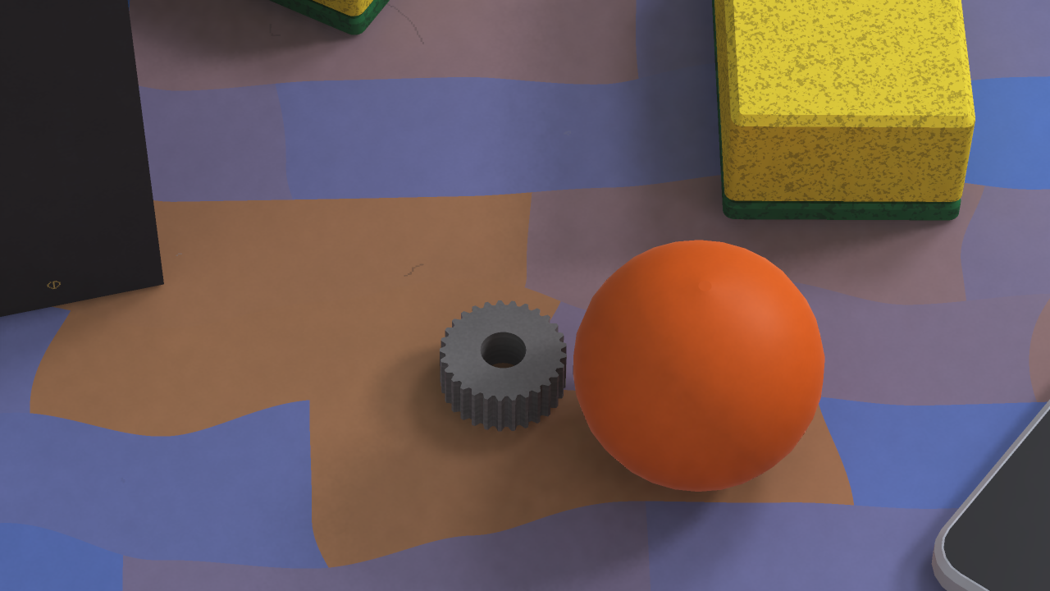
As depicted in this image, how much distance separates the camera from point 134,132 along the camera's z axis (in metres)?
0.720

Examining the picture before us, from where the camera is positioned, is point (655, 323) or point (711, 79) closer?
point (655, 323)

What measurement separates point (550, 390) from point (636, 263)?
0.146 feet

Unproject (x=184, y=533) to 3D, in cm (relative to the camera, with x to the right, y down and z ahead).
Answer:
(-7.7, 5.4, 71.8)

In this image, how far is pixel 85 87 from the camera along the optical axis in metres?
0.704

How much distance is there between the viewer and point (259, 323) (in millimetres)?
757

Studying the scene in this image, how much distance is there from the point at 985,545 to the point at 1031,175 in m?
0.120

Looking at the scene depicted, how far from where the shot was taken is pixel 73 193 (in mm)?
730

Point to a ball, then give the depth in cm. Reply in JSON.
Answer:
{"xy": [698, 365], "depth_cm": 68.6}

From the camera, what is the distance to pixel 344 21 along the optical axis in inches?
32.00

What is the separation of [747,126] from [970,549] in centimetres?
11.6

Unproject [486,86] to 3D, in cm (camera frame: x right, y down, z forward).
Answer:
(-1.0, -5.3, 80.6)

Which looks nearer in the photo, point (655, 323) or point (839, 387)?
point (655, 323)

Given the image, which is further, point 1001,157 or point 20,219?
point 1001,157

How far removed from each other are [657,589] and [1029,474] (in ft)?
0.294

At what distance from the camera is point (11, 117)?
0.705 meters

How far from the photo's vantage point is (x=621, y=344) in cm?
69.3

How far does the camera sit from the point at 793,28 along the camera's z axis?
768mm
